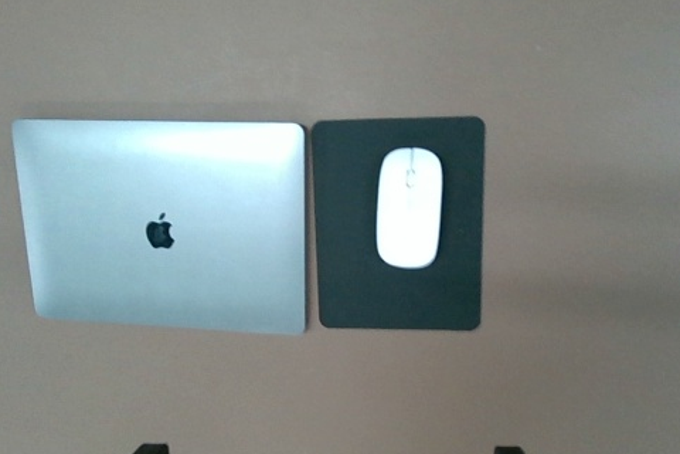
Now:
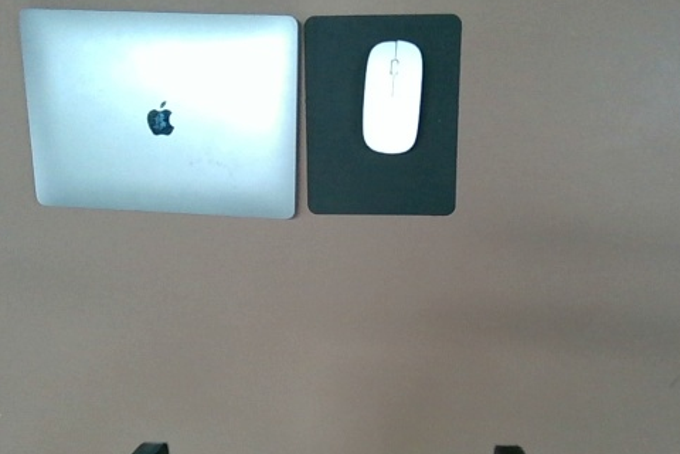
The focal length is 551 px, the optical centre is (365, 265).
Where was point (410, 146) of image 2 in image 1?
[429, 259]
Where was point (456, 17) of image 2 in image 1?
[479, 120]
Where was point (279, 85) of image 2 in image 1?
[285, 196]
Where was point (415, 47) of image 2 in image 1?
[433, 154]
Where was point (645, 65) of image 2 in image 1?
out of view
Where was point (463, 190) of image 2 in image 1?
[489, 304]
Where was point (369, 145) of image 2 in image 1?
[384, 258]
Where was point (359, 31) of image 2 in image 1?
[371, 137]
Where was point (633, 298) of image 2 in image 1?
out of view
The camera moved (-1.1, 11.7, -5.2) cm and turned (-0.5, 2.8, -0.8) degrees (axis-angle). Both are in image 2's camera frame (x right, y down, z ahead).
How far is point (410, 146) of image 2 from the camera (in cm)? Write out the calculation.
Same point in image 1: (429, 259)
Lens distortion: small
Without the rotation = (429, 259) rotated by (0.5, -2.8, 0.8) degrees = (402, 255)
Shift in y = 255 − 146 = 109 px
Pixels from centre = 255 − 265 = -10 px
Depth = (focal length × move down − pixels from centre × move ahead) / shift = (551 × 11.7 − (-10) × (-5.2)) / 109 = (6446.7 − 52) / 109 = 6394.7 / 109 = 58.7 cm
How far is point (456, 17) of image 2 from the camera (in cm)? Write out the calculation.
Same point in image 1: (479, 120)
Lens distortion: small
Without the rotation = (479, 120) rotated by (0.5, -2.8, 0.8) degrees = (453, 118)
Shift in y = 118 − 17 = 101 px
Pixels from centre = 118 − 265 = -147 px
Depth = (focal length × move down − pixels from centre × move ahead) / shift = (551 × 11.7 − (-147) × (-5.2)) / 101 = (6446.7 − 764.4) / 101 = 5682.3 / 101 = 56.3 cm
